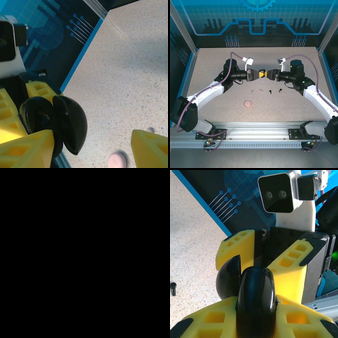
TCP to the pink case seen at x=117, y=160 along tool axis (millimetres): 144
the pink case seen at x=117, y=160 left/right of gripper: right
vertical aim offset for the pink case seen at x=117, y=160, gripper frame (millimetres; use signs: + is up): -233
